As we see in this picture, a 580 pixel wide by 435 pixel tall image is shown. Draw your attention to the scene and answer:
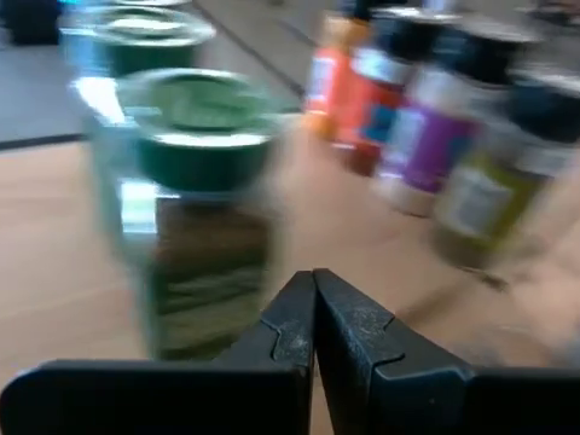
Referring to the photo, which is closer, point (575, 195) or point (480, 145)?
point (480, 145)

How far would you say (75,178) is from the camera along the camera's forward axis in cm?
22.7

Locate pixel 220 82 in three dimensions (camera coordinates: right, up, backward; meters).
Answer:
(-0.020, 0.039, -0.112)

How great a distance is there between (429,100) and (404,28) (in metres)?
0.045

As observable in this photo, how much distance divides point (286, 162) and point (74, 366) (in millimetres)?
253

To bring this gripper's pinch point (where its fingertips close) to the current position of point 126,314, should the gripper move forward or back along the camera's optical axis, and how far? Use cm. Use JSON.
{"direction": "forward", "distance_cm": 5.6}

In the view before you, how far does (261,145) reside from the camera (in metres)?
0.098

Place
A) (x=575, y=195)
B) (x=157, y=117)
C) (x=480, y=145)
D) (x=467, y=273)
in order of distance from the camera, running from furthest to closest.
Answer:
(x=575, y=195)
(x=467, y=273)
(x=480, y=145)
(x=157, y=117)

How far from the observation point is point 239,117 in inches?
4.06

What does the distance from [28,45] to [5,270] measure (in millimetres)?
2863

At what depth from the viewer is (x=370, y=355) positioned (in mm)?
61

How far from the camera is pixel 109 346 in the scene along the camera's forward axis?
15.4 cm

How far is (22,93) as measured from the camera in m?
1.923

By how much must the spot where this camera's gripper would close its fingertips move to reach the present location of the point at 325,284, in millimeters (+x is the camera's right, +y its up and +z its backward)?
(3, 4, 15)

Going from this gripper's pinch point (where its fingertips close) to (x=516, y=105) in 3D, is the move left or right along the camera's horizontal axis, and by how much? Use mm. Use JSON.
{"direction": "right", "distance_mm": 96}

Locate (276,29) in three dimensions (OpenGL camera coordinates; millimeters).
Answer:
(-118, 1554, -3234)

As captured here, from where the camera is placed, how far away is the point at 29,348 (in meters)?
0.148

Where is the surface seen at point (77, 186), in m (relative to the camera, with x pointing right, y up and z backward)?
(-0.124, 0.018, -0.221)

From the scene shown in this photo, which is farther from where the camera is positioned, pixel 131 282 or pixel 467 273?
pixel 467 273

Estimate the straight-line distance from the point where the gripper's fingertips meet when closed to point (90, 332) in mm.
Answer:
103

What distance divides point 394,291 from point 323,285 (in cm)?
12.5

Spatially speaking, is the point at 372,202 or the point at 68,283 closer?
the point at 68,283

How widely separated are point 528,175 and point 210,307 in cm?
15.4

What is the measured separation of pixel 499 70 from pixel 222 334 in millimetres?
181

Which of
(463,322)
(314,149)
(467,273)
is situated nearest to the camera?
(467,273)

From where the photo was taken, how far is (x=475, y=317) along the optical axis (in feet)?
0.864

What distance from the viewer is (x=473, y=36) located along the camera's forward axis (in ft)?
0.642
